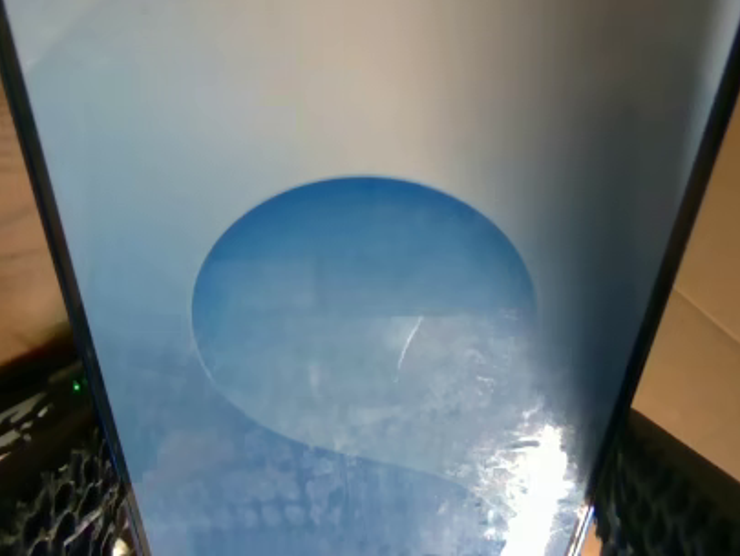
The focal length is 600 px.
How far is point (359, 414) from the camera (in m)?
0.09
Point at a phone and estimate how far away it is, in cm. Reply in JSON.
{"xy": [371, 101], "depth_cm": 6.5}
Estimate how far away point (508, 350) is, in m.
0.08
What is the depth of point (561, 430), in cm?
8.4
